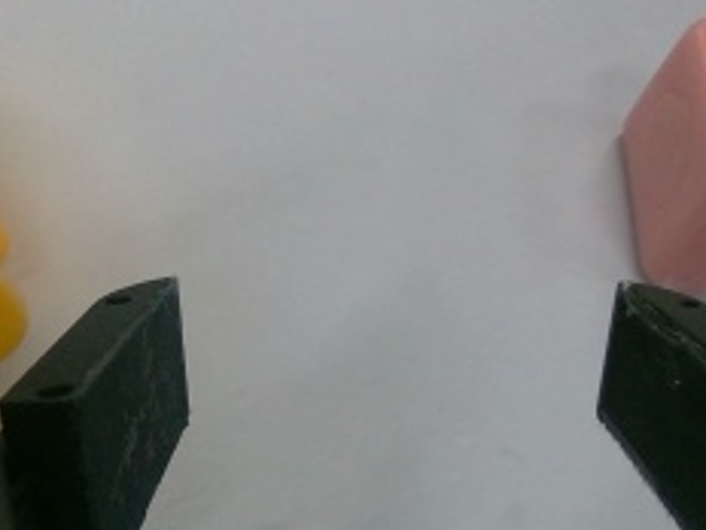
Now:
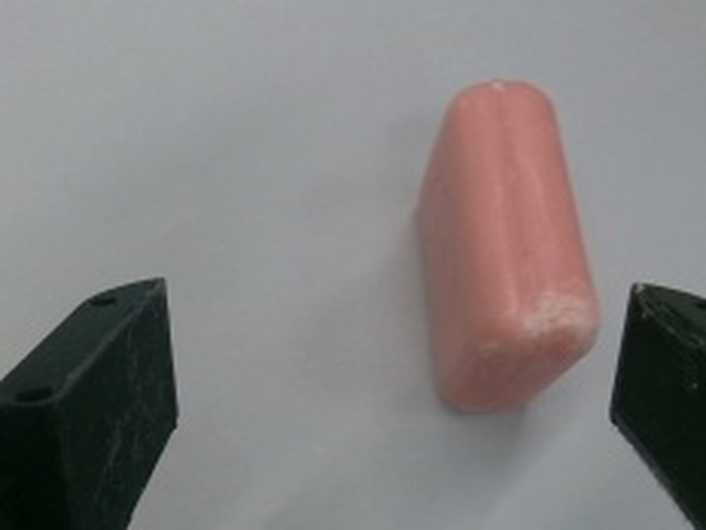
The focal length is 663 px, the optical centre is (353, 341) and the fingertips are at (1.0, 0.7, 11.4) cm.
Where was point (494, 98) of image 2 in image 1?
out of view
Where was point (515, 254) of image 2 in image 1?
out of view
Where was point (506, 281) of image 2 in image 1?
out of view
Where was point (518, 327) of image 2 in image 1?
out of view
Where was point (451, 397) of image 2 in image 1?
[655, 271]
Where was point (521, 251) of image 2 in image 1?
out of view
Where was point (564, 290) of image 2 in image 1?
out of view
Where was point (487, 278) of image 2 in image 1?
out of view
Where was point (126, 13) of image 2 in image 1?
out of view
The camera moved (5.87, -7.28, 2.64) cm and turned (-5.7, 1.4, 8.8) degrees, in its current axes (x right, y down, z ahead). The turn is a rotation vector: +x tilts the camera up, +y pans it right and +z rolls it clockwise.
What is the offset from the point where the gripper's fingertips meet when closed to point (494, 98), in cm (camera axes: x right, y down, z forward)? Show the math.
Same point in image 1: out of view, so can't triangulate
Estimated depth ≈ 17.0 cm
Right of the camera = (x − centre x) × depth / focal length = (494 − 353) × 17.0 / 663 = 3.6 cm
Down from the camera = (y − centre y) × depth / focal length = (98 − 341) × 17.0 / 663 = -6.2 cm
Offset = (right, down, depth) − fingertips = (3.6, -6.2, 17.0) − (1.0, 0.7, 11.4) = (2.6, -6.9, 5.6) cm
Between the fingers? no
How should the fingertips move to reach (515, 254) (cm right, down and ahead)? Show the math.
Same point in image 1: out of view, so can't triangulate
Estimated depth ≈ 15.1 cm
Right of the camera = (x − centre x) × depth / focal length = (515 − 353) × 15.1 / 663 = 3.7 cm
Down from the camera = (y − centre y) × depth / focal length = (254 − 341) × 15.1 / 663 = -2.0 cm
Offset = (right, down, depth) − fingertips = (3.7, -2.0, 15.1) − (1.0, 0.7, 11.4) = (2.7, -2.7, 3.7) cm
Between the fingers? no
